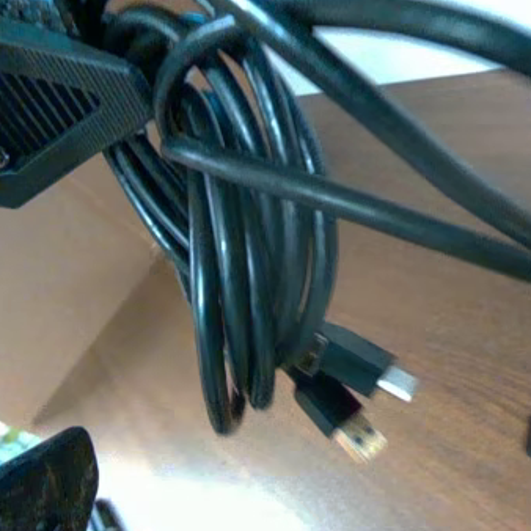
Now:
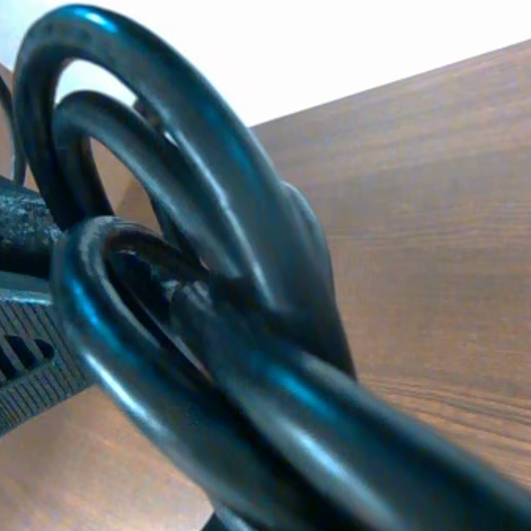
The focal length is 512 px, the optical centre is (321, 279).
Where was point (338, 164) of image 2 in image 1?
[495, 137]
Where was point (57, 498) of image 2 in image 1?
[152, 393]
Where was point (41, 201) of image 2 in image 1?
moved
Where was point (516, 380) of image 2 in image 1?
out of view
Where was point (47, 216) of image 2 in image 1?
moved
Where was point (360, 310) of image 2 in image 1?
[489, 292]
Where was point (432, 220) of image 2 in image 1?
out of view
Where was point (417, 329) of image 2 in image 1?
out of view
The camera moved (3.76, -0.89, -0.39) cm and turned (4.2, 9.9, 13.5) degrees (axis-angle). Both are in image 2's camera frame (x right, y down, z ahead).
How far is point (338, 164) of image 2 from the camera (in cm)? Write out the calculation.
Same point in image 1: (495, 137)
Lens distortion: small
Without the rotation = (495, 137) rotated by (-4.2, -9.9, -13.5) degrees = (368, 156)
Disparity in x = 368 - 338 = 30 px
Pixels from centre = 368 - 321 = 47 px
Depth = (focal length * move right - pixels from centre * move ahead) / disparity = (512 * 3.76 - 47 * (-0.39)) / 30 = (1925.12 - (-18.33)) / 30 = 1943.45 / 30 = 64.8 cm
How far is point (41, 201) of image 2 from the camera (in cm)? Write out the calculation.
Same point in image 1: it moved, so can't triangulate
Depth by eye ~ 11.6 cm
